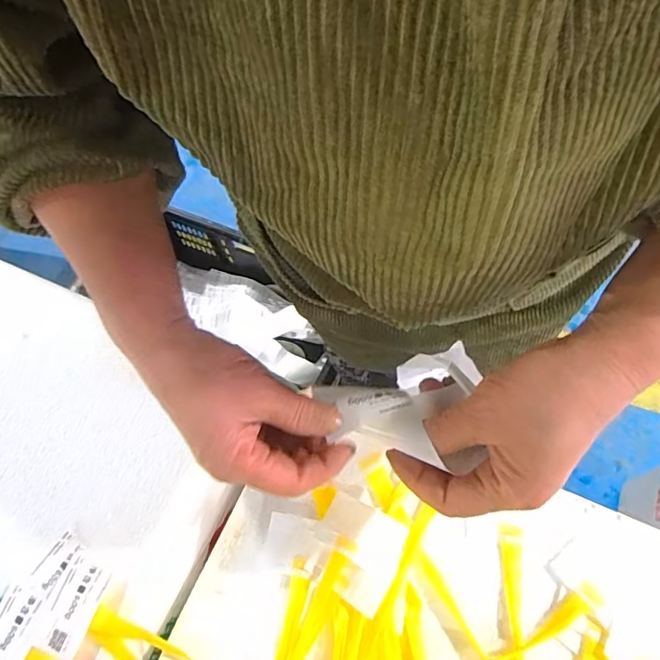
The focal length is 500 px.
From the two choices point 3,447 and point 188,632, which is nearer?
point 188,632

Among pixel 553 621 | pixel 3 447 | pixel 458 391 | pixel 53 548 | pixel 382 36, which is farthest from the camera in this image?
pixel 3 447

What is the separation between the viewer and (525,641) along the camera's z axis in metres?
0.346

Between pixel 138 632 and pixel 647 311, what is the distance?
15.28 inches

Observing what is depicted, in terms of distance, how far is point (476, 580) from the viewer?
368 millimetres

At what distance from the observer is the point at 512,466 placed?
0.257m

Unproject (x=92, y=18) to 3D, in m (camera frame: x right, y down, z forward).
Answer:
(-0.081, -0.106, 0.169)

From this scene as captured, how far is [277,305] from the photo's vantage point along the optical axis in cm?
123.7

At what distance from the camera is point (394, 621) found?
0.353 meters

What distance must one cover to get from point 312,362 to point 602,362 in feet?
3.103

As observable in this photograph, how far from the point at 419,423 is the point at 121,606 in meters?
0.259

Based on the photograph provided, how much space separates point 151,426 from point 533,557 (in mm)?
319

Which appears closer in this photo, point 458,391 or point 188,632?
point 458,391

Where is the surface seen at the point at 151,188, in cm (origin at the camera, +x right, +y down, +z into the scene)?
(-11.9, -9.4, 33.5)

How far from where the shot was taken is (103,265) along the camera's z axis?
29.1 cm

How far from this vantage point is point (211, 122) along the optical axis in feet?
0.699

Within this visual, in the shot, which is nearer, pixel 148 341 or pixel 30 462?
pixel 148 341

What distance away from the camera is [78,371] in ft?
1.516

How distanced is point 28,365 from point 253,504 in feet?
0.818

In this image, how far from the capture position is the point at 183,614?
0.375 metres

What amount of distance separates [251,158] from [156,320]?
115 millimetres

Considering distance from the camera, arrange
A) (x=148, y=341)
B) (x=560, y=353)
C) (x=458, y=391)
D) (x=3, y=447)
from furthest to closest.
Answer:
(x=3, y=447), (x=458, y=391), (x=148, y=341), (x=560, y=353)

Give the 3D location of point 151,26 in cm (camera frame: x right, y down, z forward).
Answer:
(-6.5, -11.2, 18.3)
